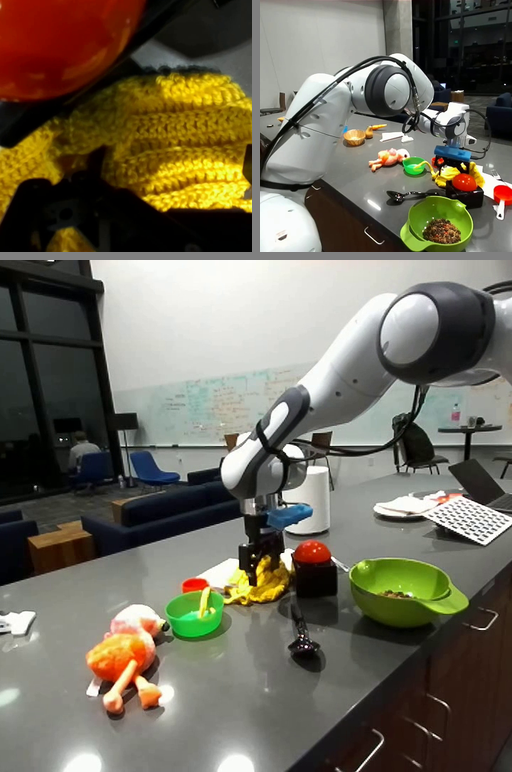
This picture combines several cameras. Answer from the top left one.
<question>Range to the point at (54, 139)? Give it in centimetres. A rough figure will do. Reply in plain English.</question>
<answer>Depth: 16 centimetres.</answer>
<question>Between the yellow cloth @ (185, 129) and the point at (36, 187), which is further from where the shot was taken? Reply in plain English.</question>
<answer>Looks like the yellow cloth @ (185, 129).</answer>
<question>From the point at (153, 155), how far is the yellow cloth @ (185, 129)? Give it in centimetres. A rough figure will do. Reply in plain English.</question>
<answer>3 centimetres or so.</answer>
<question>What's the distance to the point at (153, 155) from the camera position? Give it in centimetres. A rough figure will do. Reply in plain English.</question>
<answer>16 centimetres.</answer>
